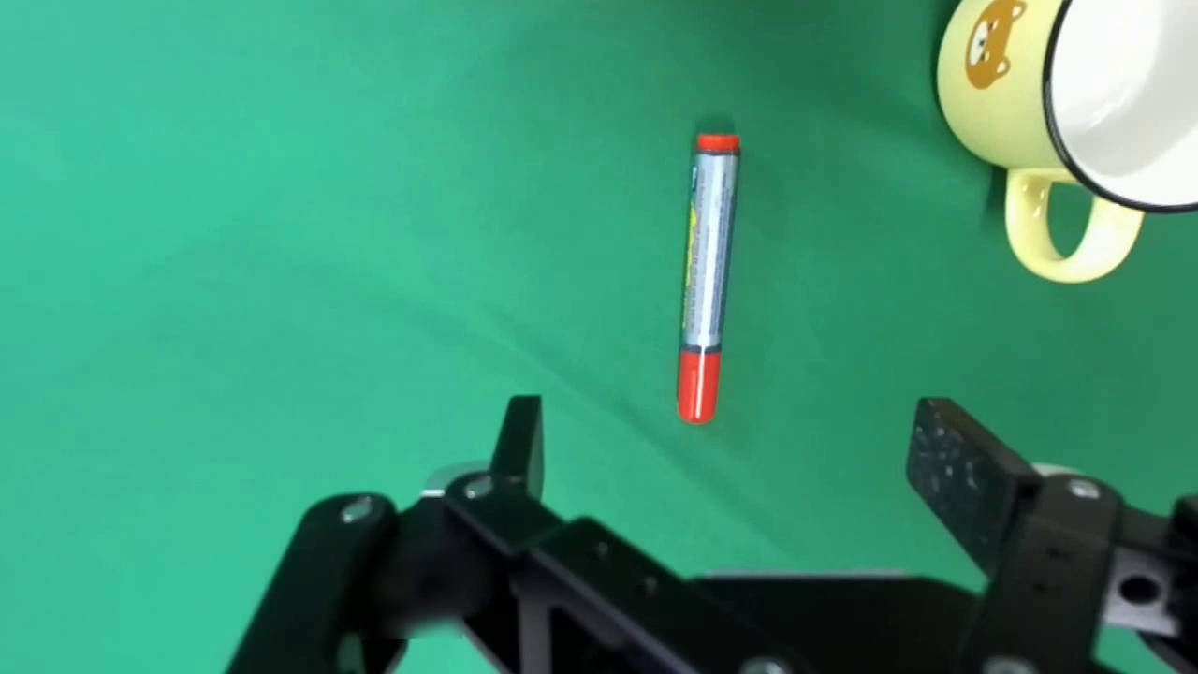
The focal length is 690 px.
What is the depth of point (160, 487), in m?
0.344
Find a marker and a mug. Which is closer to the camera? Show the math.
Marker: pixel (717, 148), depth ≈ 27.7 cm
Mug: pixel (1045, 123), depth ≈ 21.7 cm
Compare the depths: 21.7 < 27.7
Closer to the camera: mug
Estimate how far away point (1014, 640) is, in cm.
7.3
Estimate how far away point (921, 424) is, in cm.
15.6
